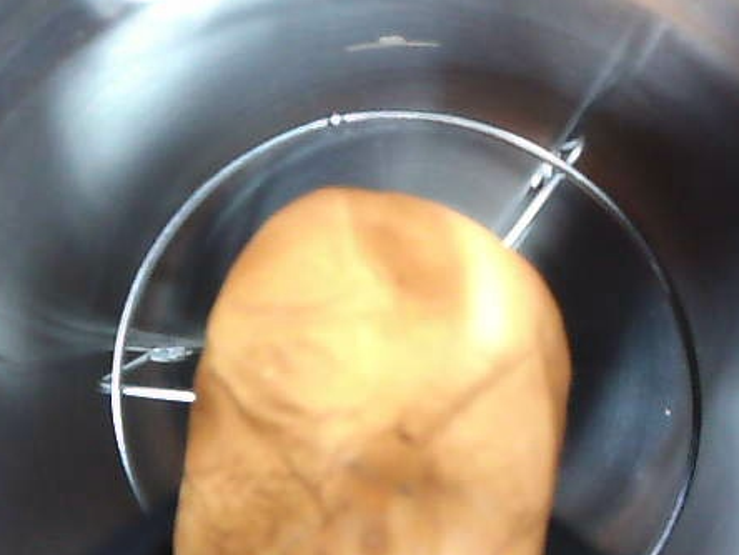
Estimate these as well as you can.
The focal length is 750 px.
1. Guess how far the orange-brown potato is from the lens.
Estimated at 89 millimeters.
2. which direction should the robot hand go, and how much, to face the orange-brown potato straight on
The move is 4 millimeters to the right and 23 millimeters up.
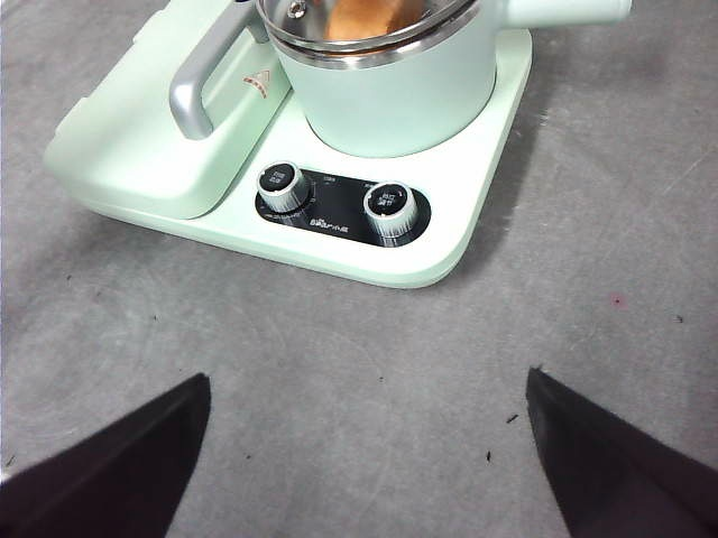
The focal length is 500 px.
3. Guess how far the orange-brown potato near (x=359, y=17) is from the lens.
Estimated at 327 millimeters.
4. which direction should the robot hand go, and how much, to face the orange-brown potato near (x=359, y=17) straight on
The move is 6 millimeters to the left and 104 millimeters up.
